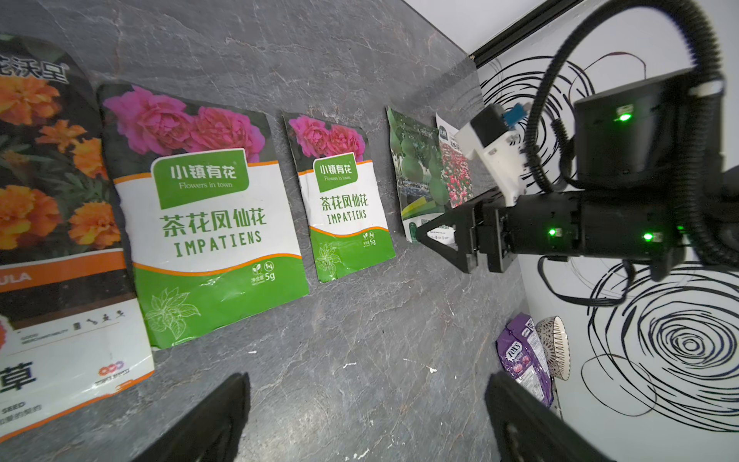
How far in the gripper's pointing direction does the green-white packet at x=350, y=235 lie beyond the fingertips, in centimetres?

Approximately 16.8 cm

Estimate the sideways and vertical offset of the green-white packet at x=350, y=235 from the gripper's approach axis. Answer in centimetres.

Left: 1.6 cm, down: 3.0 cm

